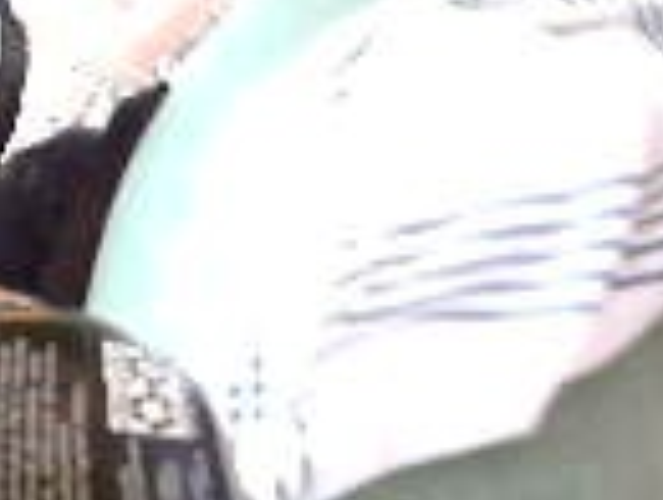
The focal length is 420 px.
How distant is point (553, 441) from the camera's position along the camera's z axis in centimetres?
14.5

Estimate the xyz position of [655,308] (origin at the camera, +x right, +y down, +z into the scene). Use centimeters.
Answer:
(13.1, 1.5, 13.6)

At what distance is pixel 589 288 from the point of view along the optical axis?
0.14 metres

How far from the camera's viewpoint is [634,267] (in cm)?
13.6

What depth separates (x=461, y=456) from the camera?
0.524 feet

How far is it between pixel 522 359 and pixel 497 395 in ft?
0.06

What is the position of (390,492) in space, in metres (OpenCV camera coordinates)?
(0.029, 0.108, 0.166)

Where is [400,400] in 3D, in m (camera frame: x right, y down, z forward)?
(0.030, 0.061, 0.165)

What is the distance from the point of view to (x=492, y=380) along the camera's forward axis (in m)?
0.15

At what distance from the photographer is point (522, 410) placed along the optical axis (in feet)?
0.46

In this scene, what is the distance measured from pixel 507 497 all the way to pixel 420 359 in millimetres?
70

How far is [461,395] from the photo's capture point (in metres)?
0.15

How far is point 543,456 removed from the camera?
144 millimetres

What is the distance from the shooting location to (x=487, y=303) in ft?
0.52

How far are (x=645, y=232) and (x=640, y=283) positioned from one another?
0.78 inches
